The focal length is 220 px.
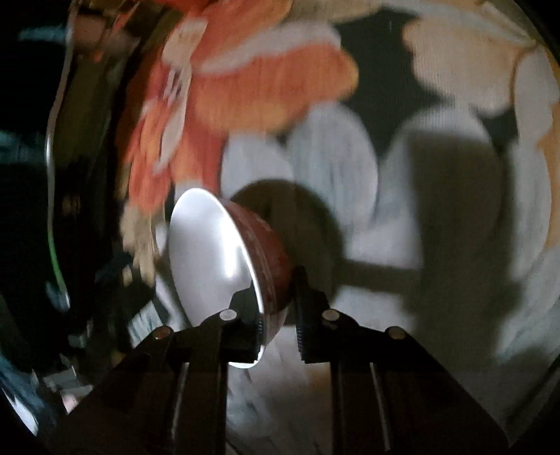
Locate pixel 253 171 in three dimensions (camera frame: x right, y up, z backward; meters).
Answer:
(-0.016, 0.037, -0.149)

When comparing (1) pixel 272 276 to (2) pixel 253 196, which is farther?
(2) pixel 253 196

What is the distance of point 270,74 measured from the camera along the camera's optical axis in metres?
0.135

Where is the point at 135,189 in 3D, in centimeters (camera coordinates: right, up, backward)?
(-18.9, 4.5, -24.3)

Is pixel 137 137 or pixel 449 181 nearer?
pixel 449 181

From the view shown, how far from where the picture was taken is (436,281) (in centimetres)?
9.6

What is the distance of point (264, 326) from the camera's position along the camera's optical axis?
8.1 centimetres

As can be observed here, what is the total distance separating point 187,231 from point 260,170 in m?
0.067

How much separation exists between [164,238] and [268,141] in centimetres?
15.5

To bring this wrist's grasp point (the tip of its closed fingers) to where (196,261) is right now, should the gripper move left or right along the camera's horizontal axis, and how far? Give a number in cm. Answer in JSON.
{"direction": "left", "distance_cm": 6.1}

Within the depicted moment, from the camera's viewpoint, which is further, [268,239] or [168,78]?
[168,78]

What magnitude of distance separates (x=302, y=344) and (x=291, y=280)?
4.7 cm

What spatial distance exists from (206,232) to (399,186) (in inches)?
5.11

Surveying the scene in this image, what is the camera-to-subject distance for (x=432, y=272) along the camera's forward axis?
0.097m

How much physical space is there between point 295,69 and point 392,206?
0.373 ft

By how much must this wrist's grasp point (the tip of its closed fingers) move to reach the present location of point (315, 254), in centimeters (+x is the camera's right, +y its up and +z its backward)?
(2.3, 1.7, -0.3)

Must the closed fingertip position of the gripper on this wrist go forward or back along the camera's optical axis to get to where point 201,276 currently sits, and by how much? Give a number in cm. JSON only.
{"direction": "forward", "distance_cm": 2.5}

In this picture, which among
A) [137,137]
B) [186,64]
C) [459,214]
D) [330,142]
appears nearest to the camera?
[459,214]

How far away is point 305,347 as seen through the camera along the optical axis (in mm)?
67

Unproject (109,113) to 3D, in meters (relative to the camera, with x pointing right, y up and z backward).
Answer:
(-0.348, 0.228, -0.303)

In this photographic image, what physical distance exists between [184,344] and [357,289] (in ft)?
0.329

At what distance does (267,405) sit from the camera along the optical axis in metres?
0.165

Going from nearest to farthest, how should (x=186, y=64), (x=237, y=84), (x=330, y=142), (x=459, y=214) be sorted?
(x=459, y=214)
(x=330, y=142)
(x=237, y=84)
(x=186, y=64)

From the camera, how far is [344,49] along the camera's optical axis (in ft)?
0.348

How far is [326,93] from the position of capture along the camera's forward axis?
0.386 feet

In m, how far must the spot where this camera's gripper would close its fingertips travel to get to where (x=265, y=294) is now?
0.043

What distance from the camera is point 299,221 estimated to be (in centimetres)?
13.6
